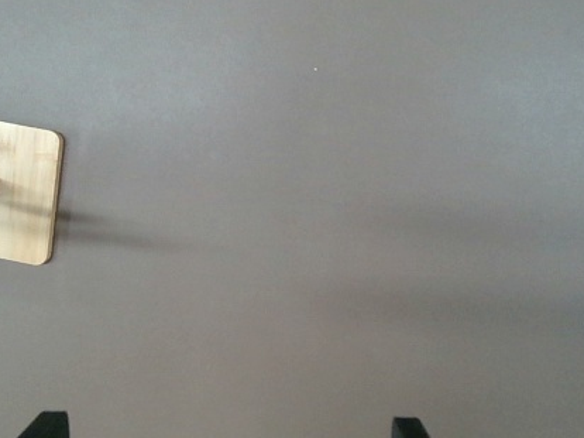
Input: Checking: how far is pixel <246, 140> from my camera right now in cm? Just the number.
Output: 62.5
Input: Compute the depth of pixel <357, 310> in camera coordinates. I need it in cm. Just the number.
Output: 65.5
Input: Depth to pixel <343, 164>, please. I need it in cm. Just the number.
Output: 63.0
